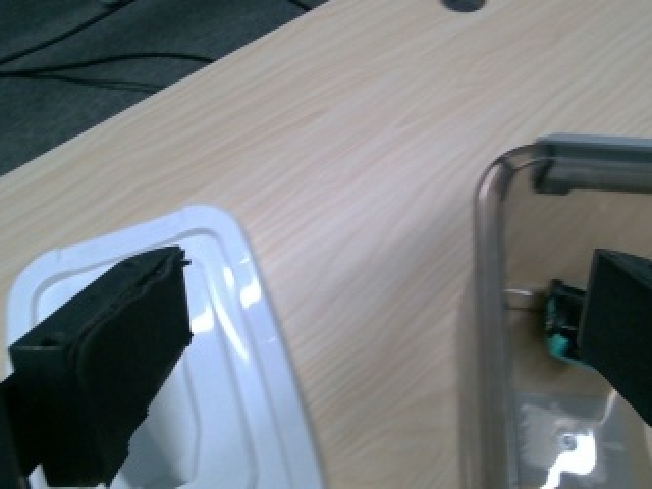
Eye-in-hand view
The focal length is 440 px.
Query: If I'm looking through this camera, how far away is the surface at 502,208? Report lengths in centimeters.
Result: I'd estimate 19 cm.
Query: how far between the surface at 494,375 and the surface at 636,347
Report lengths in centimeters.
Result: Estimated: 9 cm.
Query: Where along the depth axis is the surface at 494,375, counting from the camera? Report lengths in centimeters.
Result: Looks like 16 cm.
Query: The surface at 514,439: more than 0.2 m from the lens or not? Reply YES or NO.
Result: NO.
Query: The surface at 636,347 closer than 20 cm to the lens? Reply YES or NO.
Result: YES.
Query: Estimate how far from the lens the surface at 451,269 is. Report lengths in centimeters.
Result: It's 31 cm away.
